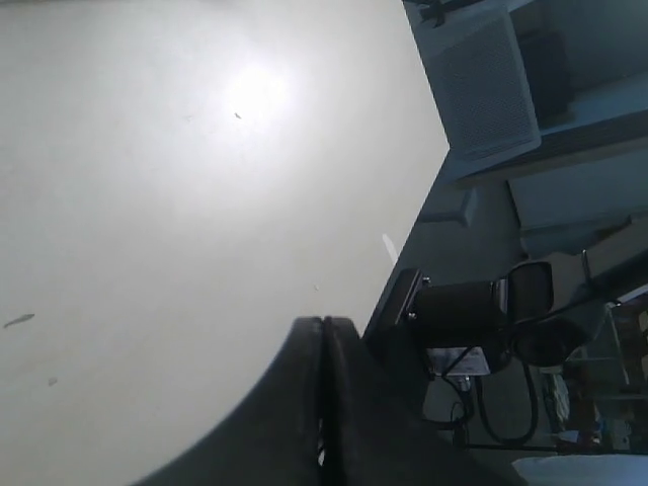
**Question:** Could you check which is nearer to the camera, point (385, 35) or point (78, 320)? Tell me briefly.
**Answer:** The nearer one is point (78, 320).

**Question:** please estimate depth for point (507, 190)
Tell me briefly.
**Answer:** The depth is 472.7 cm.

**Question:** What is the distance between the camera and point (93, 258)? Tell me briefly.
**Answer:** Point (93, 258) sits about 26.0 cm away.

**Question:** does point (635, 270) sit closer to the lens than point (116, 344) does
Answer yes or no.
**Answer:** no

